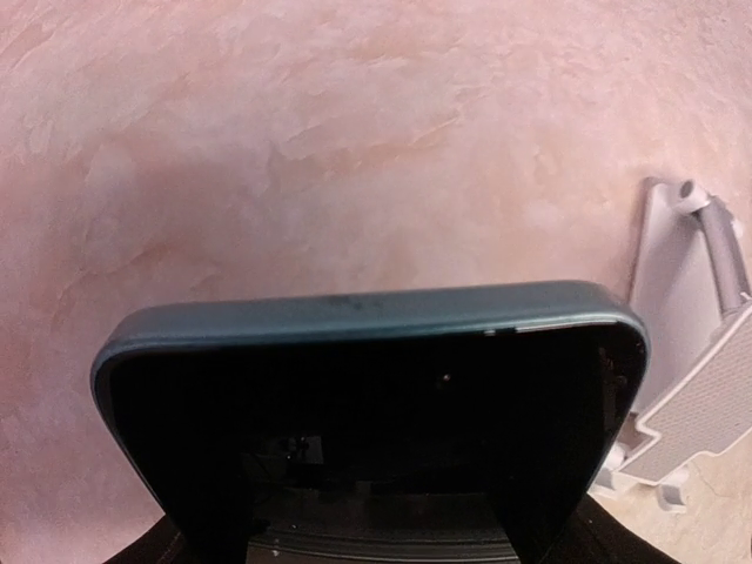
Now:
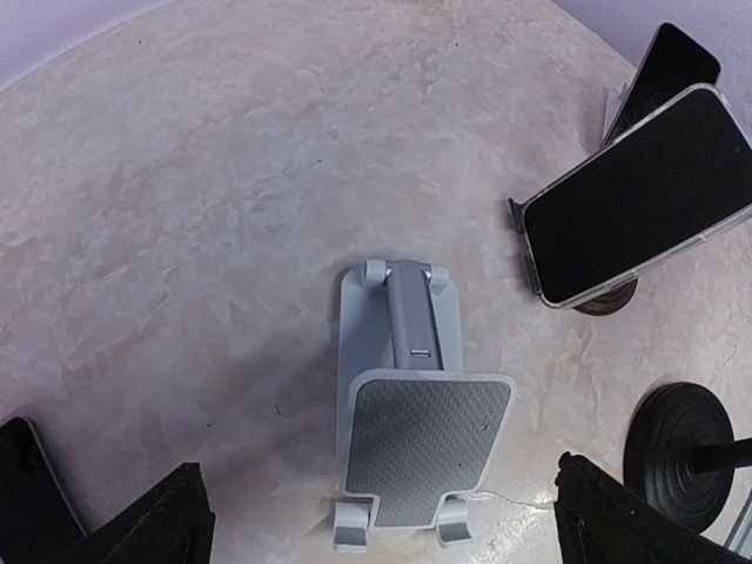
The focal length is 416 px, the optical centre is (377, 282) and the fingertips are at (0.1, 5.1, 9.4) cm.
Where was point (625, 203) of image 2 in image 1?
out of view
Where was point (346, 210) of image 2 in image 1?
[649, 119]
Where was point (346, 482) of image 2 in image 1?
[656, 412]
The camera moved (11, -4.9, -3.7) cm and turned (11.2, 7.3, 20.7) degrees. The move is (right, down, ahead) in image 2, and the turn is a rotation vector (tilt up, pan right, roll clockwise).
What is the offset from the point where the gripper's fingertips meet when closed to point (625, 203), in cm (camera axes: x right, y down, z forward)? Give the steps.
In image 1: out of view, so can't triangulate
Estimated depth: about 19.1 cm
Right of the camera: about 13.2 cm
Down from the camera: about -4.2 cm
Offset = (right, down, depth) - fingertips = (13.2, -4.2, 19.1) - (0.1, 5.1, 9.4) = (13.1, -9.3, 9.7) cm
Would closing now pinch that exact spot? no
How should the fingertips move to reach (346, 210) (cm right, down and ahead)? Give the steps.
In image 1: (649, 119)
Lens distortion: too large to triangulate
Estimated depth: about 25.3 cm
Right of the camera = (x - centre x) * depth / focal length = (346 - 377) * 25.3 / 416 = -1.9 cm
Down from the camera = (y - centre y) * depth / focal length = (210 - 282) * 25.3 / 416 = -4.4 cm
Offset = (right, down, depth) - fingertips = (-1.9, -4.4, 25.3) - (0.1, 5.1, 9.4) = (-2.0, -9.5, 15.9) cm
Would closing now pinch that exact spot? no
